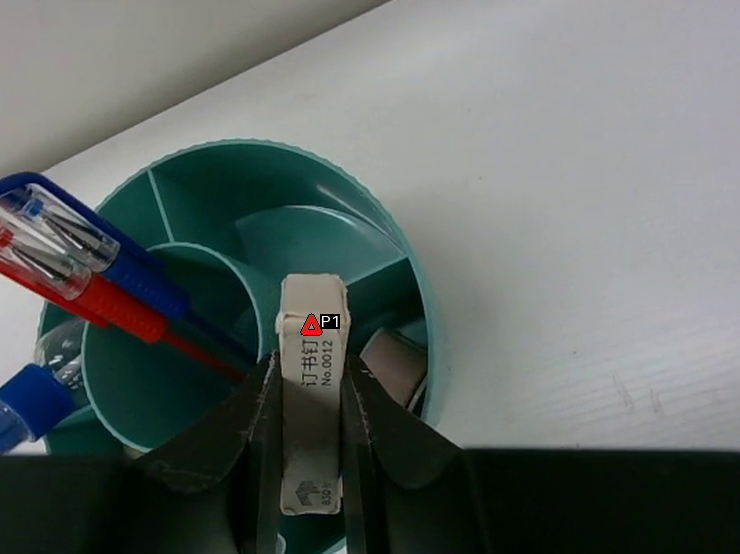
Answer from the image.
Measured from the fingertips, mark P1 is 3.3 centimeters away.
